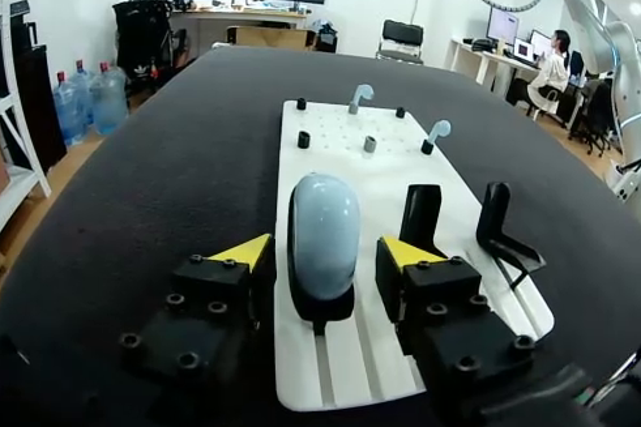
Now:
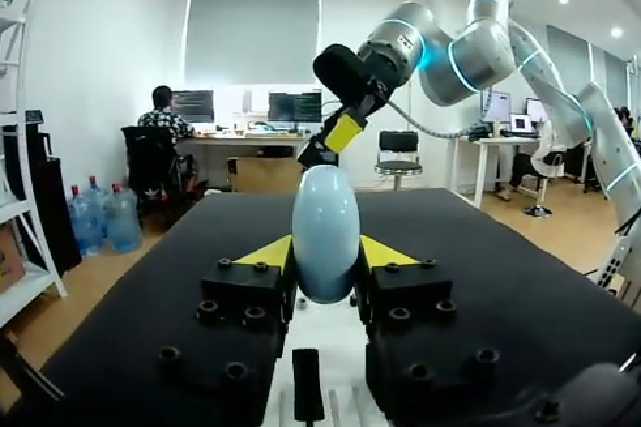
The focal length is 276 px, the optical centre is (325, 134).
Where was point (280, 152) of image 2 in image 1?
[280, 25]
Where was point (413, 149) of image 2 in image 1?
[416, 43]
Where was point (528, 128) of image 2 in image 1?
[529, 57]
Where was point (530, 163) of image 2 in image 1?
[526, 90]
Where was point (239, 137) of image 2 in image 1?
[236, 12]
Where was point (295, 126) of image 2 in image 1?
[296, 4]
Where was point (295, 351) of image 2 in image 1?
[409, 187]
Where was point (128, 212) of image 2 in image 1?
[116, 91]
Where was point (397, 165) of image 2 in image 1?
[399, 55]
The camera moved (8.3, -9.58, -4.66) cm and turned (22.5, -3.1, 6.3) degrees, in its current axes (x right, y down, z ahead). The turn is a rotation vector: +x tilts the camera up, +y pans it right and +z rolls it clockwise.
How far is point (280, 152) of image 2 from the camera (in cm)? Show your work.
Match in image 1: (280, 25)
Lens distortion: too large to triangulate
Depth by eye ≈ 241.5 cm
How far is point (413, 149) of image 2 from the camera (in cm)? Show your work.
Match in image 1: (416, 43)
Lens distortion: too large to triangulate
Depth by eye ≈ 205.0 cm
